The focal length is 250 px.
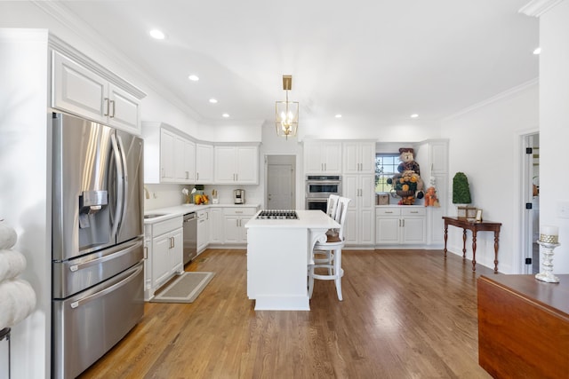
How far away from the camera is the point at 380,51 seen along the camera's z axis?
2.70 meters

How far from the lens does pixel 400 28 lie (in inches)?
90.7

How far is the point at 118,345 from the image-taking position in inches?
81.7

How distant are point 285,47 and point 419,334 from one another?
3008 mm

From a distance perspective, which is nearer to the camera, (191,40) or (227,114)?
(191,40)

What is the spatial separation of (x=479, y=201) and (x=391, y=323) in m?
3.23

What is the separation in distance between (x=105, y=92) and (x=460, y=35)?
3156 millimetres

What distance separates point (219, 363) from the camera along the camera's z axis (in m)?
1.87

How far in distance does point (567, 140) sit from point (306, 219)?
7.42 feet

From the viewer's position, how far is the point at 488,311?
141 centimetres

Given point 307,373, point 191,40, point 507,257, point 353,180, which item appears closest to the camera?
point 307,373

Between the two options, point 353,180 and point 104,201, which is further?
point 353,180

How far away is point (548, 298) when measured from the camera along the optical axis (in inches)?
46.8

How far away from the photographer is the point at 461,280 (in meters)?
3.54

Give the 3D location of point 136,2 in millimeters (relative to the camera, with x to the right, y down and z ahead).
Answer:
(-1169, -1481, 2002)

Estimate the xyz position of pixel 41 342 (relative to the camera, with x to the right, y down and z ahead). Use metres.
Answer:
(-1.46, 0.92, 1.53)

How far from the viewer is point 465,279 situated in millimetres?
3576

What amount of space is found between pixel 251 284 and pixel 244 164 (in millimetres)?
3174

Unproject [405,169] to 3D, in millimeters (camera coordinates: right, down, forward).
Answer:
(2582, -416, 5395)

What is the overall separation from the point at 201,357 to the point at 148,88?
3.35 m

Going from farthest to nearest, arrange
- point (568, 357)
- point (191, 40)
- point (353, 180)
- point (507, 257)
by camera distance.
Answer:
point (353, 180), point (507, 257), point (191, 40), point (568, 357)

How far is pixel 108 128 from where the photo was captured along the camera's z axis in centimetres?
188

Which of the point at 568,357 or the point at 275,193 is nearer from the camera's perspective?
the point at 568,357
